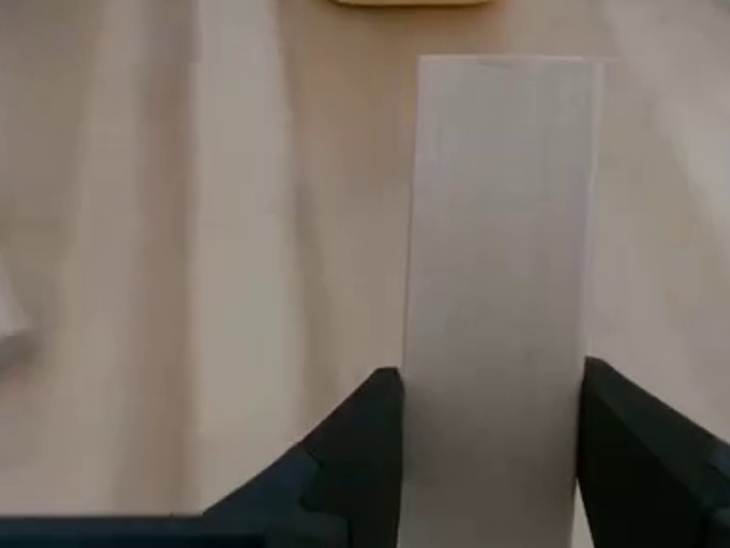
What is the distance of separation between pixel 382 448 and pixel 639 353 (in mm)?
188

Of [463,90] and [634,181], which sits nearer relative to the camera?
[463,90]

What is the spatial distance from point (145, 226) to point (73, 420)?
7.9cm

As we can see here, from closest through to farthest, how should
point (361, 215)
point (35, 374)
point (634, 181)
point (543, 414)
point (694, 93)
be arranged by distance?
point (543, 414) < point (35, 374) < point (361, 215) < point (634, 181) < point (694, 93)

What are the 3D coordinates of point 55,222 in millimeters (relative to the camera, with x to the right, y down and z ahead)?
(-118, -19, 245)

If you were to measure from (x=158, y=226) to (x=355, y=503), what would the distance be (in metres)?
0.20

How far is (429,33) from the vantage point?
32.9 cm

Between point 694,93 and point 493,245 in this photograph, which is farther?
point 694,93

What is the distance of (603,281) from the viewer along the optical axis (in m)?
0.25

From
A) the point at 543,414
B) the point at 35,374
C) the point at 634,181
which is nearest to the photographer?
the point at 543,414

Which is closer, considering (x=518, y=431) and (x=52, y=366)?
(x=518, y=431)

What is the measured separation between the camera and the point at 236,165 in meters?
0.27

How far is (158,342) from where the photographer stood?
221 mm

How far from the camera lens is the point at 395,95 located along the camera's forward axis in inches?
11.82

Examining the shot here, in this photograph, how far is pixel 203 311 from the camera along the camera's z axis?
9.00 inches

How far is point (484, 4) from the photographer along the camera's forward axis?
1.145 ft

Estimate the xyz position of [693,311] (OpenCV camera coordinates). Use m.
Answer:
(0.138, 0.016, 0.245)

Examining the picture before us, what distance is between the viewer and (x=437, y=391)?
9.6 cm

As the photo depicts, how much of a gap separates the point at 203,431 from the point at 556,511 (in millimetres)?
140

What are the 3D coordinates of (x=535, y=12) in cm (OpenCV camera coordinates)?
(9.9, -15.1, 35.0)

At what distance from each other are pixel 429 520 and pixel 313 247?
0.532 ft

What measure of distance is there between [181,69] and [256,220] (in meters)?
0.10

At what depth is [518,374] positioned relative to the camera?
9.4 centimetres
